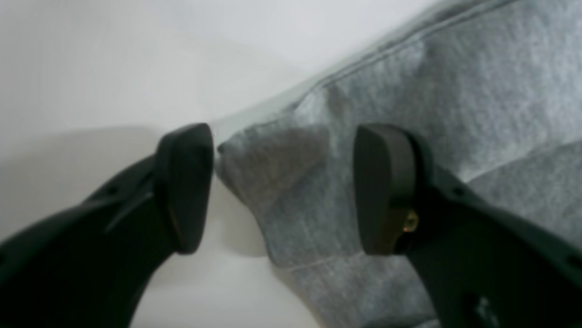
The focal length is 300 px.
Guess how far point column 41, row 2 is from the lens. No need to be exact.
About 124 mm.
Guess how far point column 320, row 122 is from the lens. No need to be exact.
About 128 mm.
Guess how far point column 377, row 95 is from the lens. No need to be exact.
About 124 mm.
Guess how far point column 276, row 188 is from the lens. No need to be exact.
About 137 mm.
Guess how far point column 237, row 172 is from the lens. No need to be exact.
About 135 mm.
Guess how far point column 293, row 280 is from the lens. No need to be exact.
About 163 mm.
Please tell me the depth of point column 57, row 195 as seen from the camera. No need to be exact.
Approximately 159 mm.
